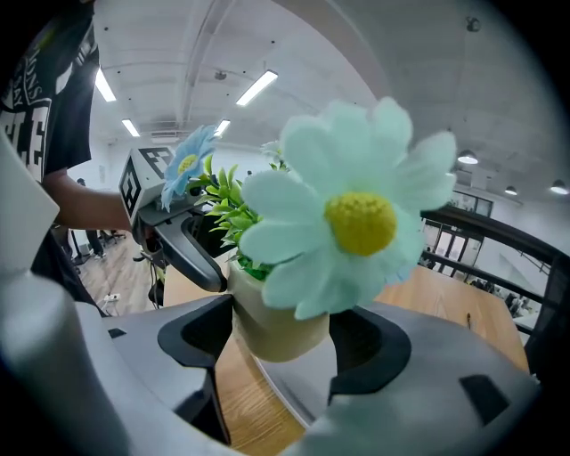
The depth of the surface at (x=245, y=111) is 367.2 centimeters.
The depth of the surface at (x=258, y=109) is 362.4 centimeters.
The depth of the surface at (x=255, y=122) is 450.2 centimeters.
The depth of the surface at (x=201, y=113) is 318.4 centimeters.
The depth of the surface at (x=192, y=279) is 11.7 centimeters.
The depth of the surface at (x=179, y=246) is 11.6 centimeters.
